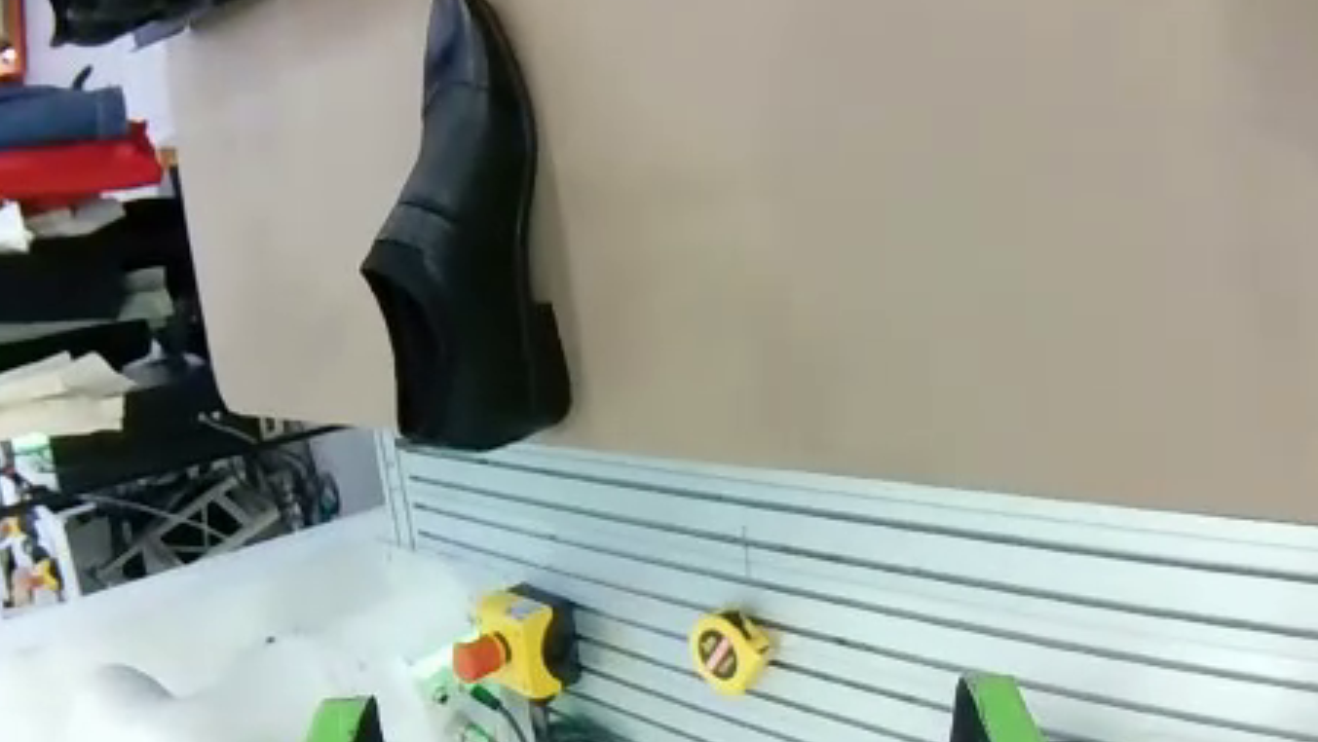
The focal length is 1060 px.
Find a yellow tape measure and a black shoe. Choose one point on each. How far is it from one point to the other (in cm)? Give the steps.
Yellow tape measure: pixel (726, 641), depth: about 75.4 cm
Black shoe: pixel (480, 357), depth: about 57.7 cm
Gap in the image plane: about 24.6 cm
Depth gap = 75.4 - 57.7 = 17.7 cm
Straight-line distance = sqrt(gap in the image plane^2 + depth gap^2) = sqrt(24.6^2 + 17.7^2) = 30.3 cm
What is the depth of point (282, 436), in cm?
307.3
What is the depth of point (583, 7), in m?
0.546
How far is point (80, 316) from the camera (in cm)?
170.3
